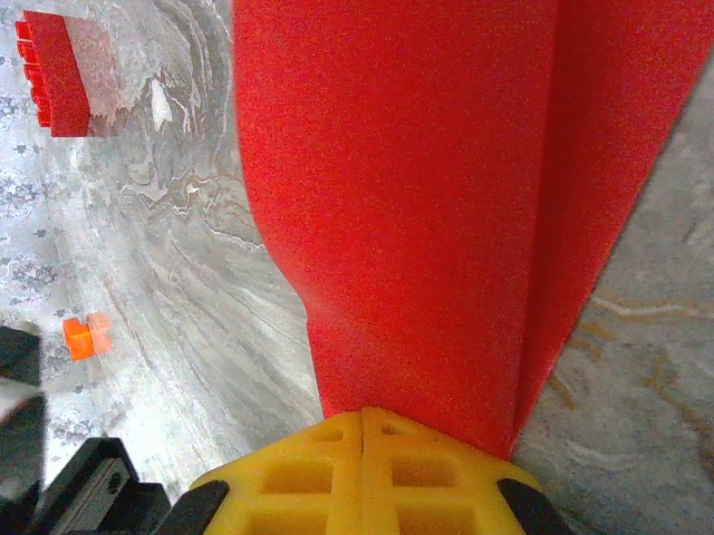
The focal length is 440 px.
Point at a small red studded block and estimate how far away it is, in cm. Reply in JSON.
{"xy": [58, 94], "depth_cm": 24.6}
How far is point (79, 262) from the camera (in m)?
0.43
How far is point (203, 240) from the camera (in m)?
0.15
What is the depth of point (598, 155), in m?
0.05
